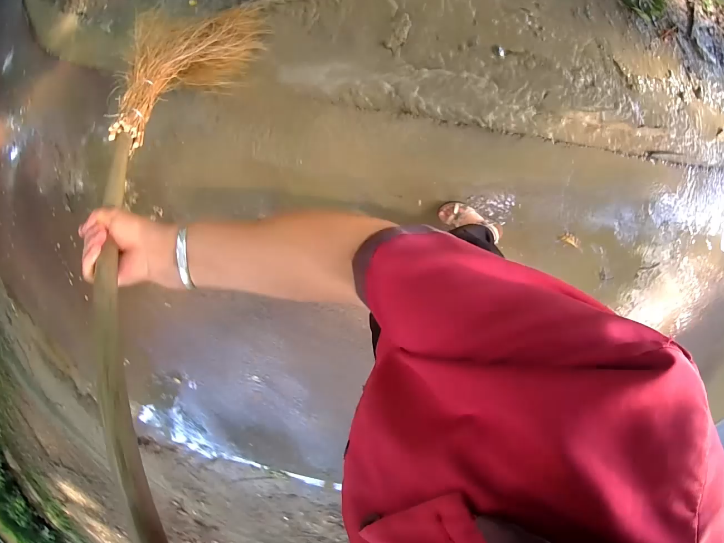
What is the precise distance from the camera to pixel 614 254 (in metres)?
1.238

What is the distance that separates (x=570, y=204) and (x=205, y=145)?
1519mm

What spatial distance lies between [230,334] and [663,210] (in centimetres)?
219.4

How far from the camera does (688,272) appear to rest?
4.052 feet

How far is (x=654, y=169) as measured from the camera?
1.097 meters

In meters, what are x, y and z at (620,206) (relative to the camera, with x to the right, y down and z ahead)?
(1.116, -0.293, 1.175)

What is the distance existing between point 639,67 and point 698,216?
0.858m

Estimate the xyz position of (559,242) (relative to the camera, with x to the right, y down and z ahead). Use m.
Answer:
(0.775, -0.120, 1.198)

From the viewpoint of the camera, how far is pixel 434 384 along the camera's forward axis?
19.3cm

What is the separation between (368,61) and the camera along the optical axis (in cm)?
110.1

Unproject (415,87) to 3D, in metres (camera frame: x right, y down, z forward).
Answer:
(0.178, -0.683, 1.138)

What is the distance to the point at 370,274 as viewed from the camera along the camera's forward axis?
265mm

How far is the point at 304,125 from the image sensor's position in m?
1.176

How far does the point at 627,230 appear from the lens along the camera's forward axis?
3.895ft

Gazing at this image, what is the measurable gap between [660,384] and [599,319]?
0.054m

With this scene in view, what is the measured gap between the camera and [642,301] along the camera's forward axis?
1291 millimetres

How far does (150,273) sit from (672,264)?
6.630ft
